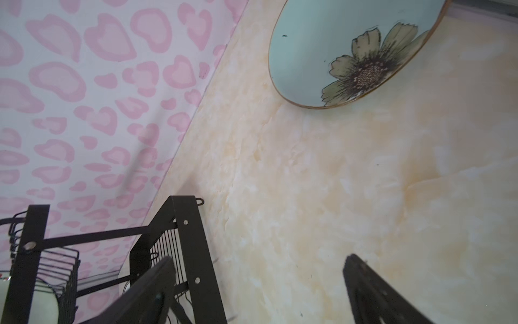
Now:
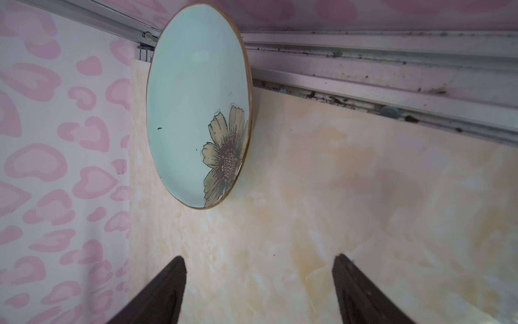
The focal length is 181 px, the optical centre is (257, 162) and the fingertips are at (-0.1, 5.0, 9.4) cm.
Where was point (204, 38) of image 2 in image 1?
out of view
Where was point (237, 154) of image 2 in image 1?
[388, 65]
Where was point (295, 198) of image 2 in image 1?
[430, 118]
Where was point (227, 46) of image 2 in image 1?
out of view
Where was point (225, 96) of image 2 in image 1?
[393, 12]
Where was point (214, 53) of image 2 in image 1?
out of view
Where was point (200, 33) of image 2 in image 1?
out of view
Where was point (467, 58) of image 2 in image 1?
out of view
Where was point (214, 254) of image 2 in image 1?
[296, 159]
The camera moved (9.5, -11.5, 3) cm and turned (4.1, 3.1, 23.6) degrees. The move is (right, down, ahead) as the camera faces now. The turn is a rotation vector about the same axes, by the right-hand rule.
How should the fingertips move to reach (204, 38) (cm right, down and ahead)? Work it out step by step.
In image 1: out of view, so can't triangulate
Depth ≈ 17.5 cm
Right of the camera ≈ -5.1 cm
Down from the camera ≈ -11.3 cm
From the fingertips = (right, down, depth) − fingertips = (-5.1, -11.3, 17.5) − (-0.1, 5.0, 9.4) = (-5.0, -16.3, 8.1) cm
Between the fingers? no
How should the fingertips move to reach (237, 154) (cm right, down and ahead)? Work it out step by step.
In image 1: (388, 65)
Lens distortion: small
With the camera's turn undone = (388, 65) rotated by (-4.1, -3.1, -23.6) degrees = (326, 45)
Disparity in y = 45 − 154 = -109 px
Pixels from centre = 45 − 162 = -117 px
Depth = (focal length × move down − pixels from centre × move ahead) / disparity = (181 × (-11.5) − (-117) × 3) / (-109) = (-2081.5 − (-351)) / (-109) = -1730.5 / (-109) = 15.9 cm
Right of the camera = (x − centre x) × depth / focal length = (237 − 257) × 15.9 / 181 = -1.8 cm
Down from the camera = (y − centre y) × depth / focal length = (154 − 162) × 15.9 / 181 = -0.7 cm
From the fingertips = (right, down, depth) − fingertips = (-1.8, -0.7, 15.9) − (-0.1, 5.0, 9.4) = (-1.7, -5.7, 6.5) cm
Between the fingers? no
